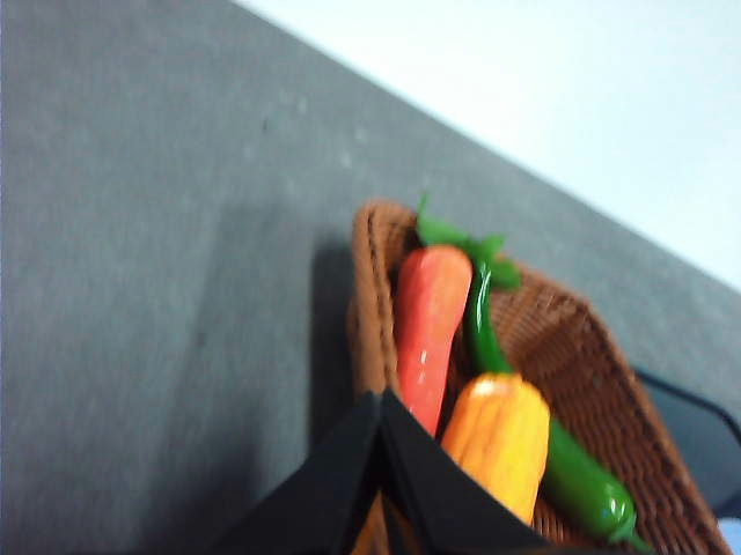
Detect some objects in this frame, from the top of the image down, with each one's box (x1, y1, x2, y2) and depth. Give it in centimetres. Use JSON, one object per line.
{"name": "green chili pepper", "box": [417, 197, 651, 553], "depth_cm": 26.2}
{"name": "brown woven basket", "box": [347, 201, 731, 555], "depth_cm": 37.1}
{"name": "red pepper", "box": [395, 245, 472, 436], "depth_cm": 28.1}
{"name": "yellow pepper", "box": [442, 373, 550, 524], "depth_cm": 23.2}

